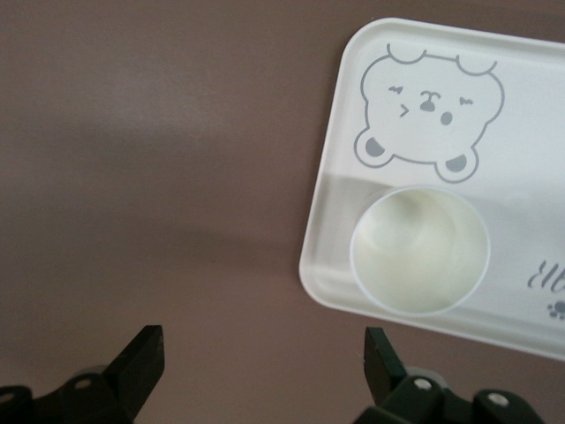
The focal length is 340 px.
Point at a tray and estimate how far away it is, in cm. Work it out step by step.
Location: (530, 116)
Opposite edges: (429, 329), (474, 32)
Size in pixels = √((474 − 429)² + (329 − 32)²) = 300 px
Actual size ≈ 22.5 cm
Depth = focal length × actual size / size in pixels = 340 × 22.5 / 300 = 25.5 cm
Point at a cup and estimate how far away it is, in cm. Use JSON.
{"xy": [419, 251], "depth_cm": 27.3}
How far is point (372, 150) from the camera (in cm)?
26.5
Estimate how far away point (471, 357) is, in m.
0.289
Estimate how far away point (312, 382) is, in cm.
31.1
